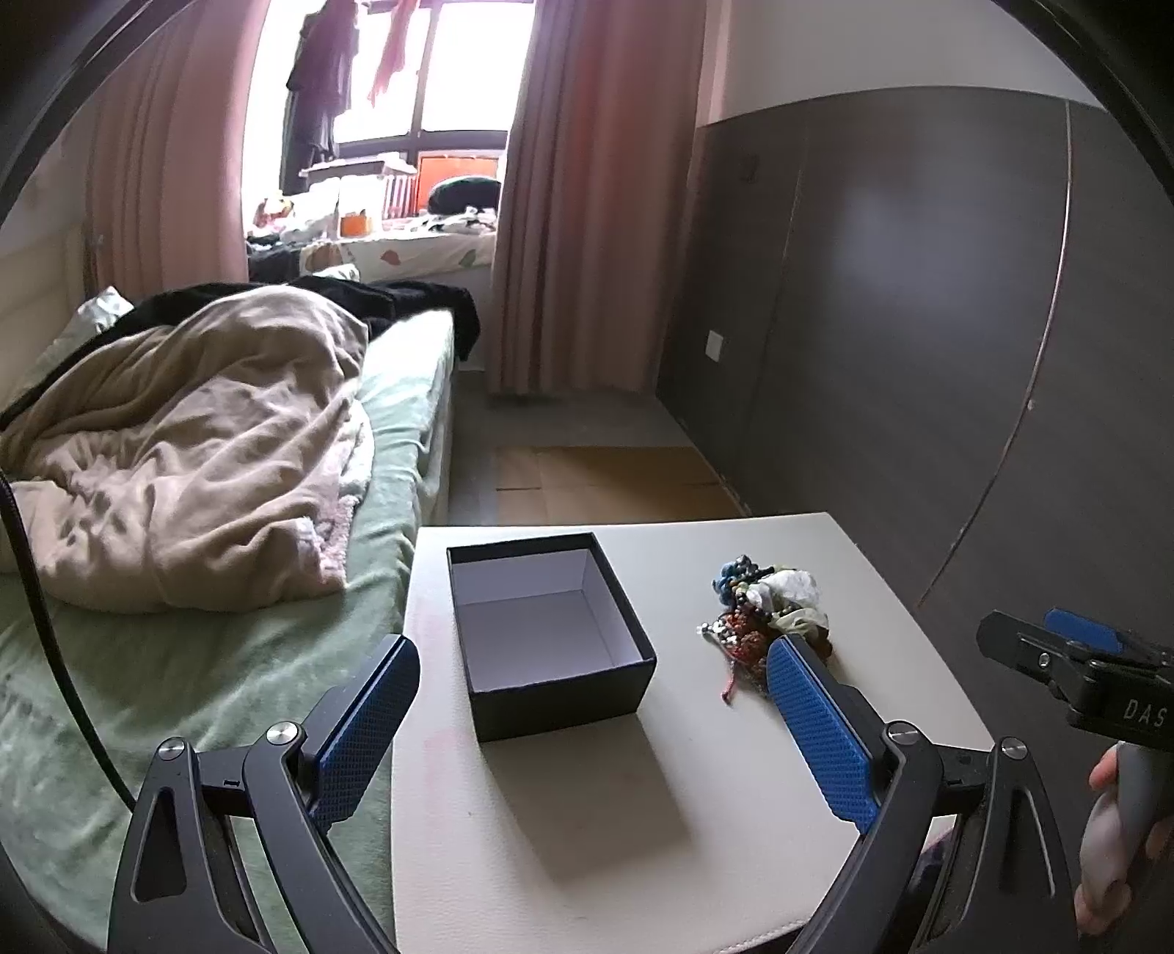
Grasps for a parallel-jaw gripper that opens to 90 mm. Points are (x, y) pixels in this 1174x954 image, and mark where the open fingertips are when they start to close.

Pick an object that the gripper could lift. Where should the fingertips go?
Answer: [[573, 609], [632, 599]]

